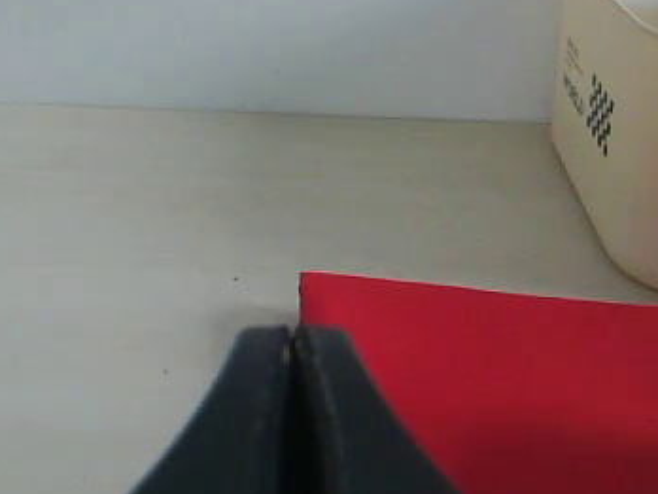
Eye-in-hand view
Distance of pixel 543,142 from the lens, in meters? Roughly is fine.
0.67
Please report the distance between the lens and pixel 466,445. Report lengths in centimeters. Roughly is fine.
40
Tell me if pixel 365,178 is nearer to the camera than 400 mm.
nope
